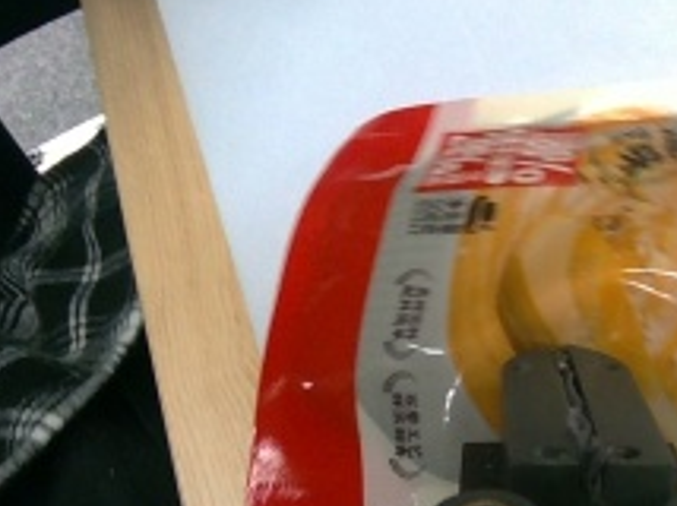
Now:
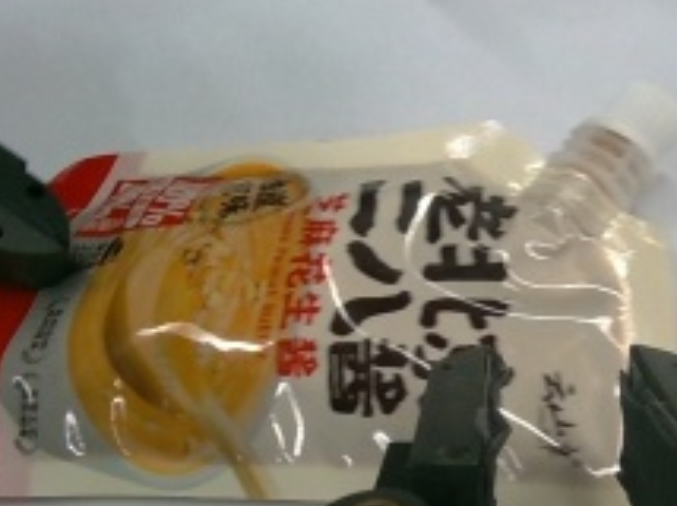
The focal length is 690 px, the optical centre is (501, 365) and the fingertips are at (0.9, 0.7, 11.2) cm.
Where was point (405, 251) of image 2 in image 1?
out of view
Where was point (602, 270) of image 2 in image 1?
out of view
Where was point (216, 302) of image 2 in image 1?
[662, 265]
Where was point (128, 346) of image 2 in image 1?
[540, 329]
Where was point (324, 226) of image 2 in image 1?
out of view
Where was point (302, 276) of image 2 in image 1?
out of view
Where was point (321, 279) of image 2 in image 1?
out of view
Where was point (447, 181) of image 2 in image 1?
out of view
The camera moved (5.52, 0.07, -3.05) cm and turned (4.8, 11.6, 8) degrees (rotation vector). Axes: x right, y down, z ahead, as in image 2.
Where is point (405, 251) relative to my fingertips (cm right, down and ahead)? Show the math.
Same point in image 1: out of view, so can't triangulate
Depth ~ 14.7 cm
Right of the camera = (x - centre x) * depth / focal length = (405 - 501) * 14.7 / 690 = -2.0 cm
Down from the camera = (y - centre y) * depth / focal length = (251 - 365) * 14.7 / 690 = -2.4 cm
From the fingertips = (right, down, depth) - fingertips = (-2.0, -2.4, 14.7) - (0.9, 0.7, 11.2) = (-2.9, -3.1, 3.5) cm
Would closing now pinch that exact spot? no
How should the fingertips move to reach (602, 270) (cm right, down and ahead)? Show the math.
Same point in image 1: out of view, so can't triangulate
Depth ~ 14.5 cm
Right of the camera = (x - centre x) * depth / focal length = (602 - 501) * 14.5 / 690 = 2.1 cm
Down from the camera = (y - centre y) * depth / focal length = (270 - 365) * 14.5 / 690 = -2.0 cm
From the fingertips = (right, down, depth) - fingertips = (2.1, -2.0, 14.5) - (0.9, 0.7, 11.2) = (1.2, -2.7, 3.3) cm
Would closing now pinch that exact spot? no
